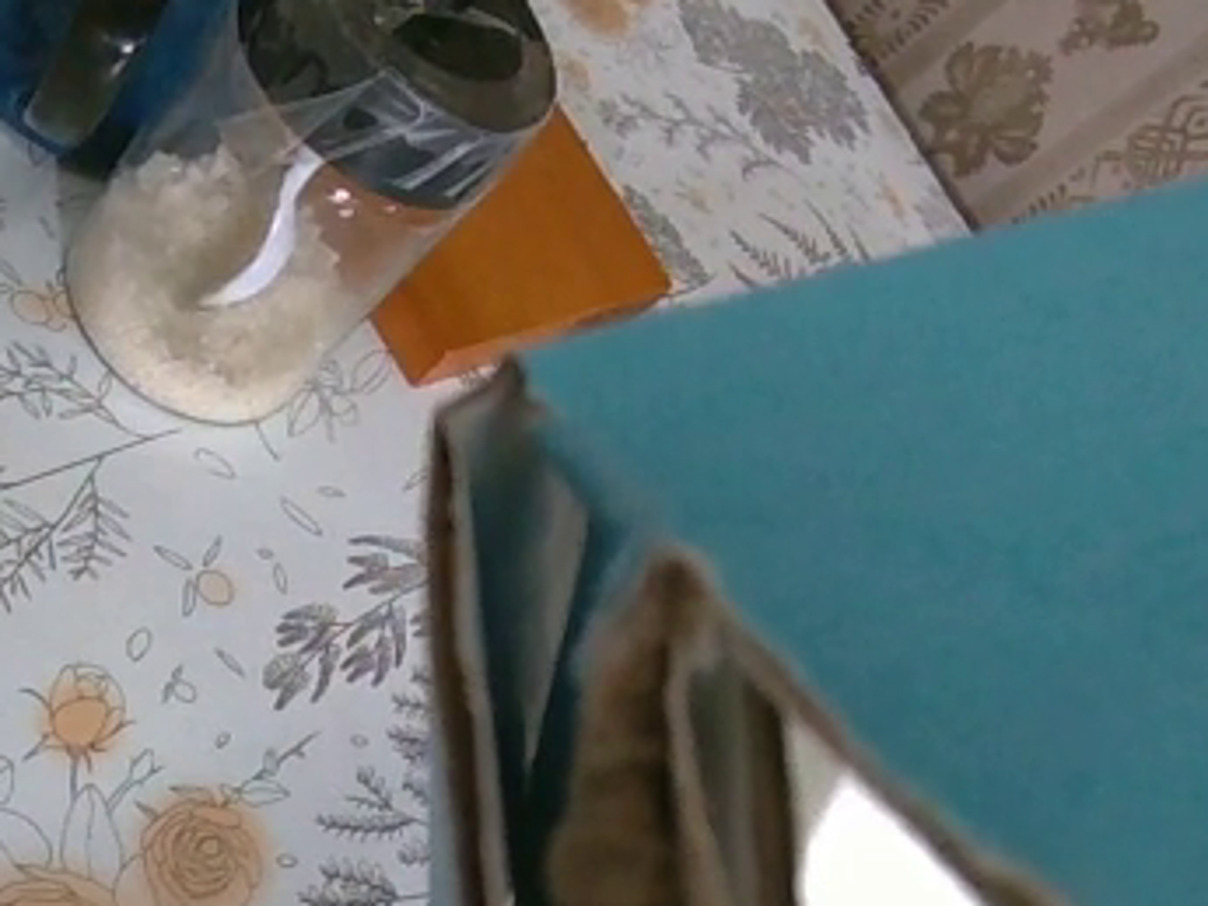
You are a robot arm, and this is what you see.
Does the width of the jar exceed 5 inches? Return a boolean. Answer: false
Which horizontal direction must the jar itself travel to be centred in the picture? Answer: right
